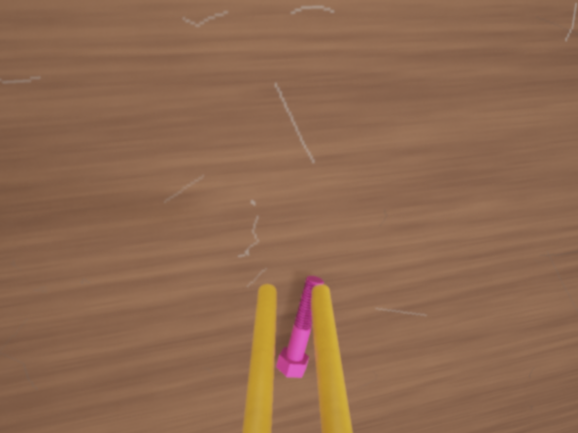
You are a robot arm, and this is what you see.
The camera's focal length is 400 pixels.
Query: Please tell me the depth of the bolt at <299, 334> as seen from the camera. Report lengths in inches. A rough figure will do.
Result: 7
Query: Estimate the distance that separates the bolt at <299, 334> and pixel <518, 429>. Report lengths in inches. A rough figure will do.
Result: 7
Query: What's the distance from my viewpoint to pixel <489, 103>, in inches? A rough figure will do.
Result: 7
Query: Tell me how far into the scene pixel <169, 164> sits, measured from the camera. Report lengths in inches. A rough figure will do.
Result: 6
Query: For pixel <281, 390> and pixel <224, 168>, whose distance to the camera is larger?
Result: pixel <281, 390>
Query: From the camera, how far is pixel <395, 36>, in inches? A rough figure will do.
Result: 6
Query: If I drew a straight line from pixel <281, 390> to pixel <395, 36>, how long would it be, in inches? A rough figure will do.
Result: 7
